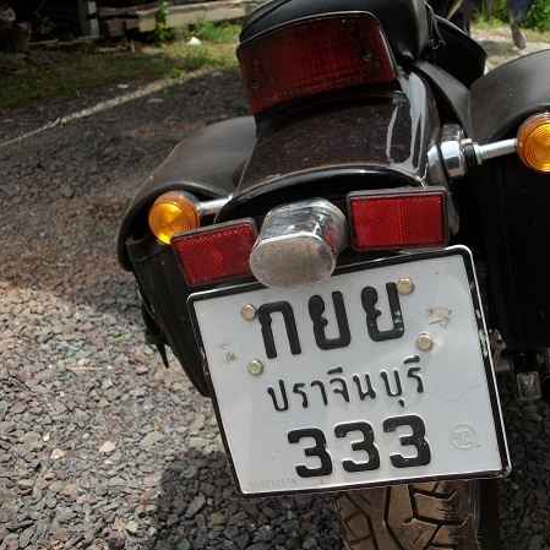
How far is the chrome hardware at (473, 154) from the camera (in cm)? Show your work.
Endpoints: (439, 150), (517, 150)
Actual span ≈ 6.8 cm
Apparent span = 517 - 439 = 78 px
Focal length ≈ 680 px
Depth = focal length · actual span / apparent span = 680 · 6.8 / 78 = 59.3 cm
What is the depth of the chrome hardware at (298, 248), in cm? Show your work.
Endpoints: (253, 245), (346, 245)
Actual span ≈ 6.4 cm
Apparent span = 346 - 253 = 93 px
Depth = focal length · actual span / apparent span = 680 · 6.4 / 93 = 46.8 cm
